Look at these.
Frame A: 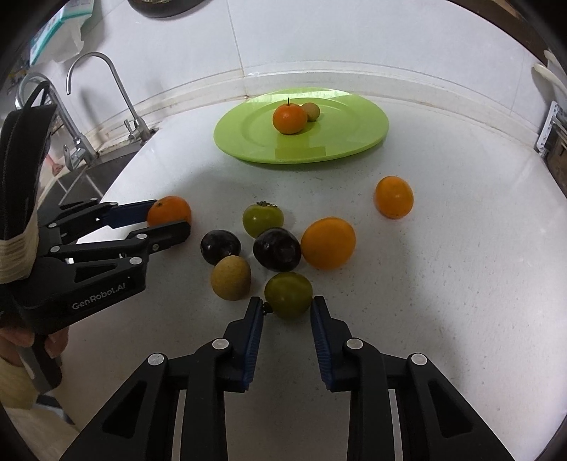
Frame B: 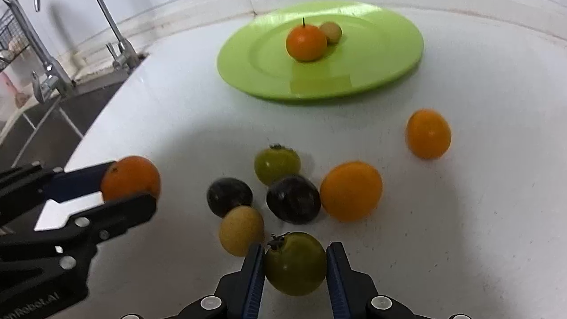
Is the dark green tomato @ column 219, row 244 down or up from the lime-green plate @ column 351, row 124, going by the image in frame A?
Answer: down
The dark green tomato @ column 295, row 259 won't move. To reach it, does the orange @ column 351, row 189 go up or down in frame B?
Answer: down
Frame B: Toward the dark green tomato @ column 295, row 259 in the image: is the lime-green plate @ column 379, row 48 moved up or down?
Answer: down
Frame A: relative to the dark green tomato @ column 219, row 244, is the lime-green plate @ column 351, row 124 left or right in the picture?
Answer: right
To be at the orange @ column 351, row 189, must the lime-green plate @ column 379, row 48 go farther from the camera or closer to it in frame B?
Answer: closer
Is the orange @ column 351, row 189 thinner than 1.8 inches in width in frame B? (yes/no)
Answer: yes
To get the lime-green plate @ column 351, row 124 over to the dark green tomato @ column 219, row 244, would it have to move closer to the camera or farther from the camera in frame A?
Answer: closer
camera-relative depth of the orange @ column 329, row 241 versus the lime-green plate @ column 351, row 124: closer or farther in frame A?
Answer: closer
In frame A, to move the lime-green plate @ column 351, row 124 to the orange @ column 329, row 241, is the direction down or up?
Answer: down
